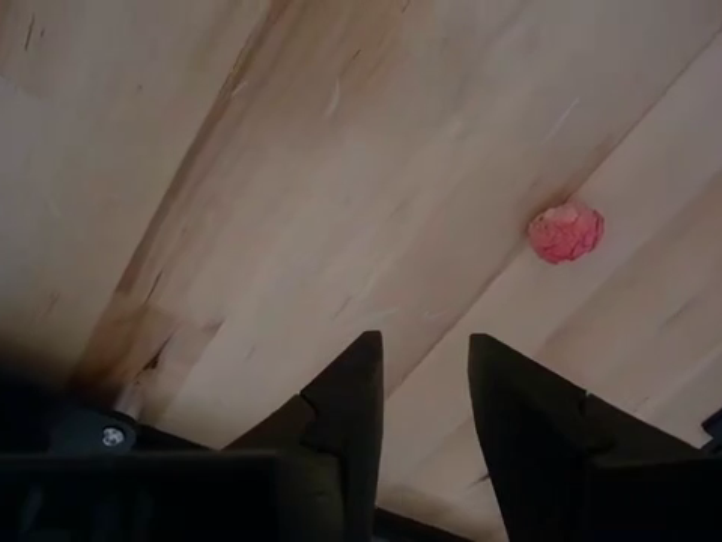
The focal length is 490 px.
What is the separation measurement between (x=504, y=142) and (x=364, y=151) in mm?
55

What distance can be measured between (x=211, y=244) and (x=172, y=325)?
4.5cm

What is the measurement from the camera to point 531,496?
0.07 meters

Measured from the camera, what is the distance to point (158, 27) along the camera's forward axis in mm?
161

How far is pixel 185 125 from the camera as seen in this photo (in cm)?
17.6

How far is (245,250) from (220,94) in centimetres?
6.1

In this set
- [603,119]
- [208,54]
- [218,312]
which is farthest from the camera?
[218,312]

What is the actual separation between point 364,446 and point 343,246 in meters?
0.14

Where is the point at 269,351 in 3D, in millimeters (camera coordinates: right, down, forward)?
(-42, 38, 229)

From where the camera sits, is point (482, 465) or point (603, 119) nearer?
point (603, 119)

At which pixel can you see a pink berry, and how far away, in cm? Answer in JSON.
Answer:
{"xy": [564, 234], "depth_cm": 19.1}

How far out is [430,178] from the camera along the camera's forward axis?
7.62 inches

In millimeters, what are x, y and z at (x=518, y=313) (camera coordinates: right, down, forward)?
(75, 21, 230)

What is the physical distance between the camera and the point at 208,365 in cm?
23.0

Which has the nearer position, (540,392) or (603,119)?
(540,392)

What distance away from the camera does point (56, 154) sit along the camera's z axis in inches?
7.00

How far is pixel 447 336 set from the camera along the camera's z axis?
0.23 metres

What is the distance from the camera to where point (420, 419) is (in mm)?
260
